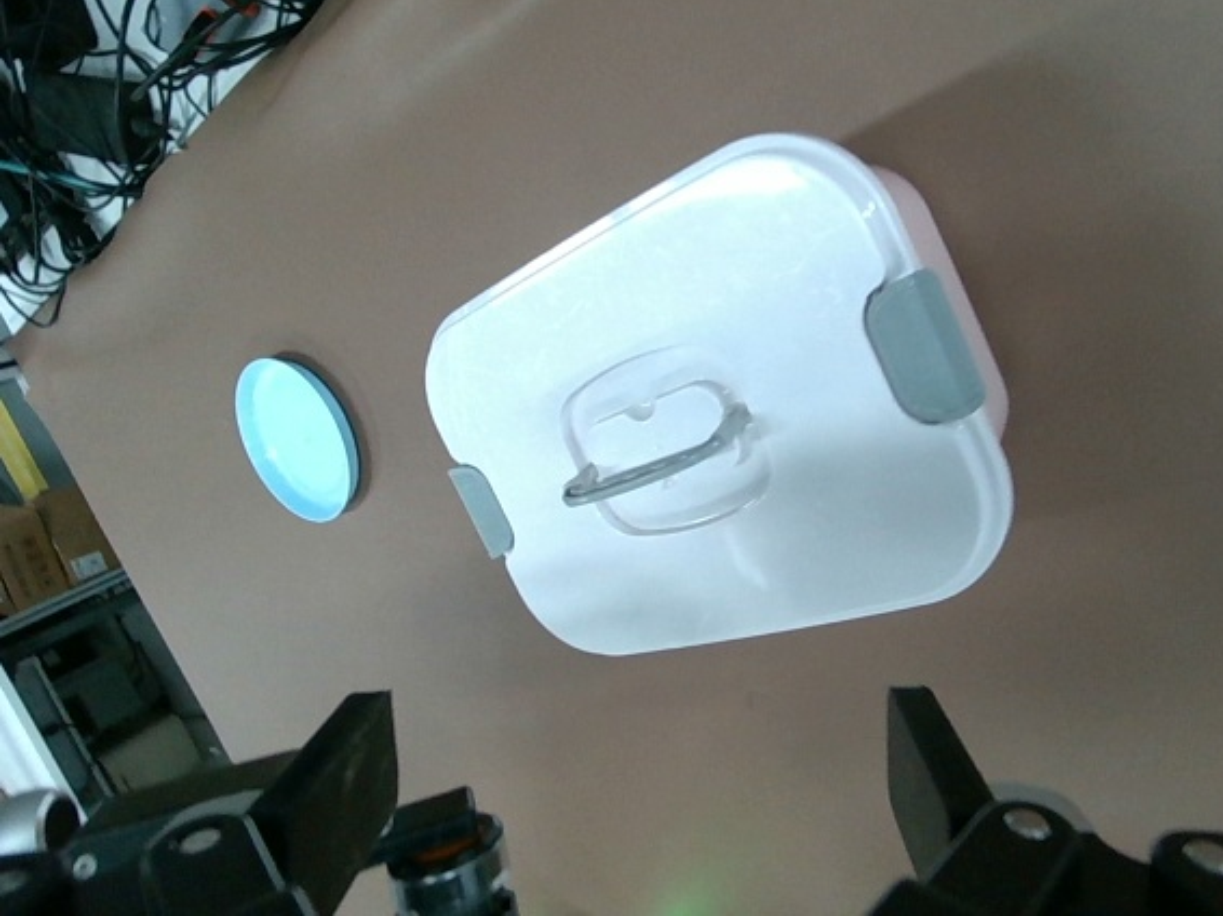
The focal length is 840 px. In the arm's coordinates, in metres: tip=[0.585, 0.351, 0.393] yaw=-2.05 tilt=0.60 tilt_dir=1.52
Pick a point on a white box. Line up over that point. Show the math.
White box: at (800, 292)
Where the gripper would land: (968, 368)
Error right in the image ≈ -0.076 m
Error up in the image ≈ 0.026 m
Image right, in the arm's axes = (cos(yaw), sin(yaw)) = (cos(-2.05), sin(-2.05)) = (-0.461, -0.887)
Image up, in the arm's axes = (-sin(yaw), cos(yaw)) = (0.887, -0.461)
Move = error right × image right + error up × image up = -0.076 × (-0.461, -0.887) + 0.026 × (0.887, -0.461) = (0.058, 0.055) m
Target = tip + move = (0.585, 0.351) + (0.058, 0.055) = (0.643, 0.406) m
Length of the move = √(0.058² + 0.055²) = 0.080 m
Lined up before moving (within 0.02 m)? 0.080 ≥ 0.02, so no
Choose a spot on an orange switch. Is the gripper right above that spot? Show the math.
Orange switch: at (448, 854)
Where the gripper would land: (968, 368)
Error right in the image ≈ -0.068 m
Error up in the image ≈ -0.082 m
Image right, in the arm's axes = (cos(yaw), sin(yaw)) = (cos(-2.05), sin(-2.05)) = (-0.461, -0.887)
Image up, in the arm's axes = (-sin(yaw), cos(yaw)) = (0.887, -0.461)
Move = error right × image right + error up × image up = -0.068 × (-0.461, -0.887) + (-0.082) × (0.887, -0.461) = (-0.041, 0.098) m
Target = tip + move = (0.585, 0.351) + (-0.041, 0.098) = (0.544, 0.449) m
Length of the move = √((-0.041)² + 0.098²) = 0.106 m
Lined up (within 0.02 m)? 0.106 ≥ 0.02, so no
